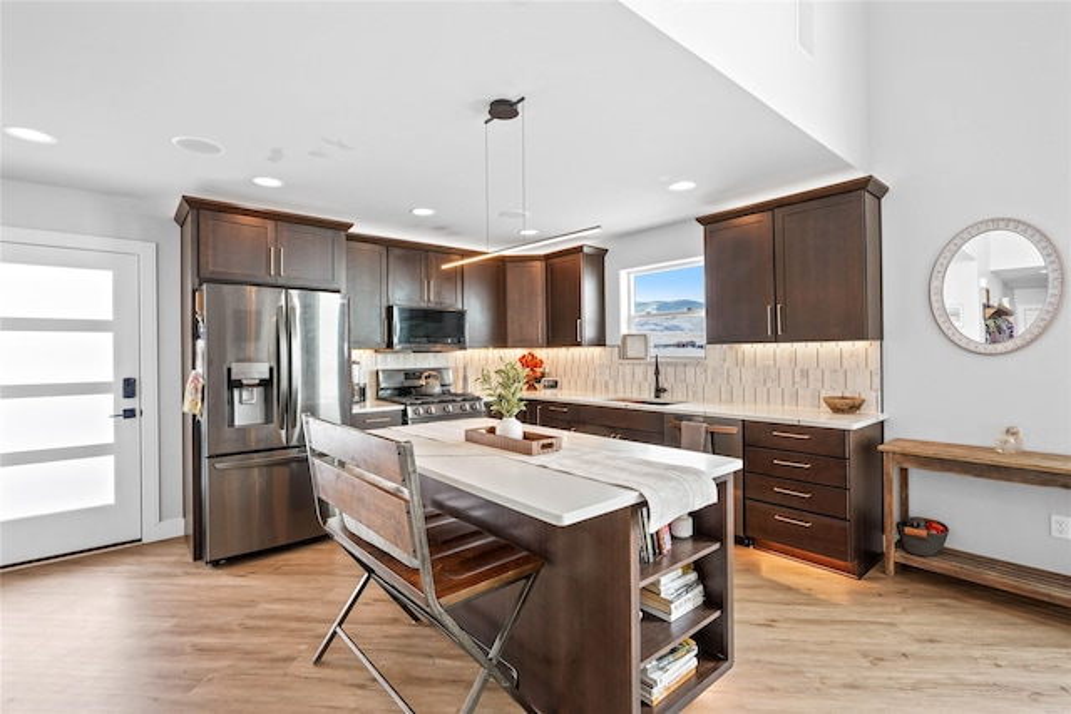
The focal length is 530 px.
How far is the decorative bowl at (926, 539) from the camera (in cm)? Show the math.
Edge pixels: (898, 532), (949, 532)
True size ≈ 29.2 cm
Size in the image = 949 - 898 = 51 px
Distance from the camera = focal length · true size / size in the image = 530 · 29.2 / 51 = 303.5 cm
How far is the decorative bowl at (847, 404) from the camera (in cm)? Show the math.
Edge pixels: (823, 402), (865, 402)
True size ≈ 27.0 cm
Size in the image = 865 - 823 = 42 px
Distance from the camera = focal length · true size / size in the image = 530 · 27.0 / 42 = 340.7 cm
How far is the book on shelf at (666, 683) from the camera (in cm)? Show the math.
Edge pixels: (642, 701), (695, 657)
True size ≈ 23.9 cm
Size in the image = √((695 - 642)² + (701 - 657)²) = 69 px
Distance from the camera = focal length · true size / size in the image = 530 · 23.9 / 69 = 183.6 cm
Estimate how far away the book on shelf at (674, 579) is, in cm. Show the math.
Edge pixels: (644, 591), (693, 564)
True size ≈ 20.2 cm
Size in the image = √((693 - 644)² + (591 - 564)²) = 56 px
Distance from the camera = focal length · true size / size in the image = 530 · 20.2 / 56 = 191.2 cm
